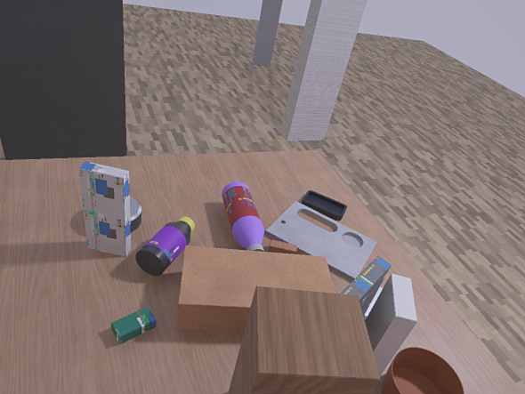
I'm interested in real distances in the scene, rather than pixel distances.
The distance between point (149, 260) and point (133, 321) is 10.6 centimetres.
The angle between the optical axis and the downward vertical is 54°.
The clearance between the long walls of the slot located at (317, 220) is 3.5 centimetres.
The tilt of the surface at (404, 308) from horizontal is 0°.
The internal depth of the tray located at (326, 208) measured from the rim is 0.8 centimetres.
